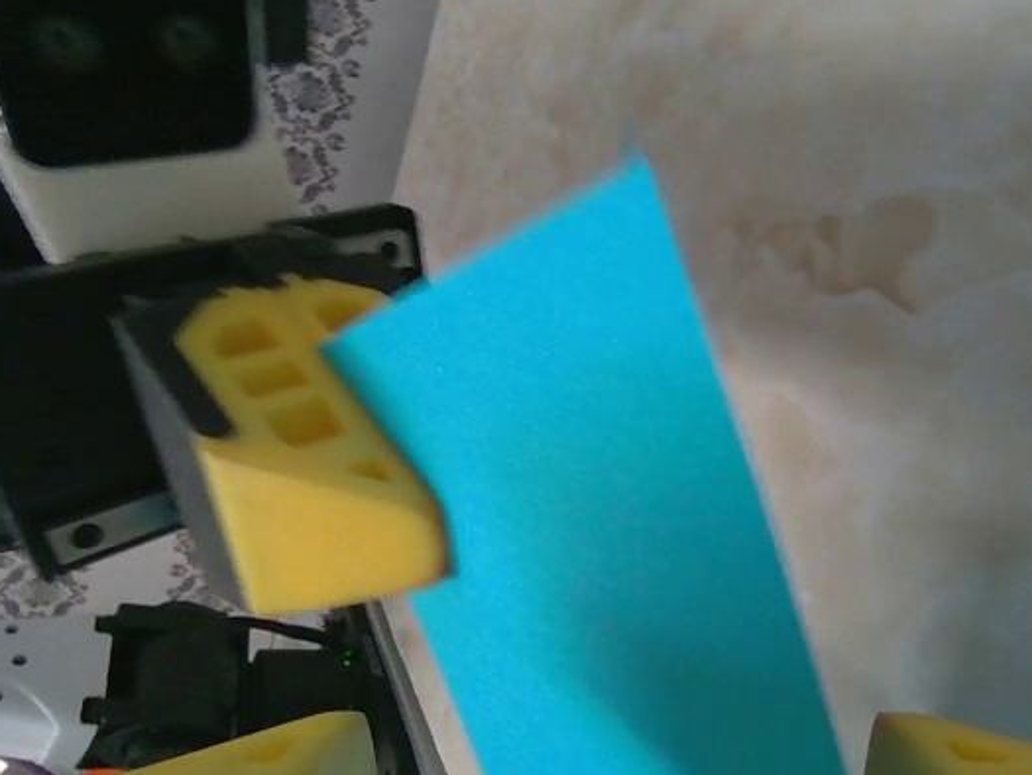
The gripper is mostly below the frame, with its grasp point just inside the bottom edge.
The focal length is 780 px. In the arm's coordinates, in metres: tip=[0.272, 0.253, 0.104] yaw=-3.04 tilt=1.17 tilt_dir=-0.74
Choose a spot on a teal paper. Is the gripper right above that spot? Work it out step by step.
Teal paper: at (614, 630)
Spot straight below the gripper: (668, 751)
Offset right in the image ≈ 0.000 m
Offset up in the image ≈ 0.014 m
Image right, in the arm's axes = (cos(yaw), sin(yaw)) = (cos(-3.04), sin(-3.04)) = (-0.995, -0.101)
Image up, in the arm's axes = (-sin(yaw), cos(yaw)) = (0.101, -0.995)
Move = offset right × image right + offset up × image up = 0.000 × (-0.995, -0.101) + 0.014 × (0.101, -0.995) = (0.001, -0.014) m
New position = tip + move = (0.272, 0.253) + (0.001, -0.014) = (0.273, 0.239) m
Length of the move = √(0.001² + (-0.014)²) = 0.014 m
Lined up (within 0.02 m)? 0.014 < 0.02, so yes
